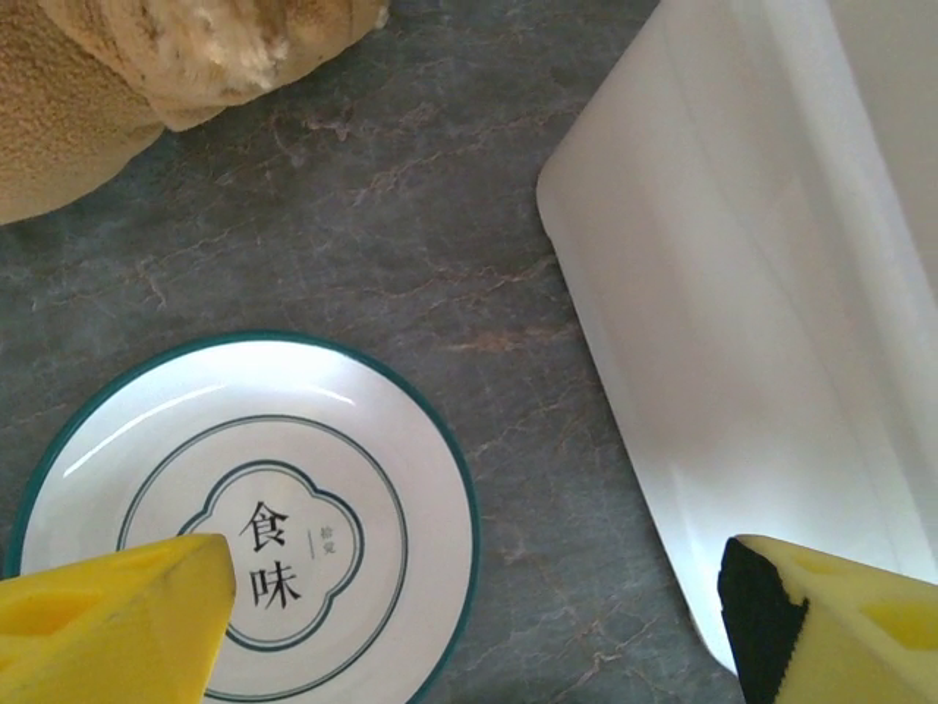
If I push the plastic bin at (737, 198) from its left side, will it move toward the centre or away from the centre of the photo?
away from the centre
Swinging the camera right or left would put the plastic bin at (737, 198) closer to the centre of view. Which is it?
right
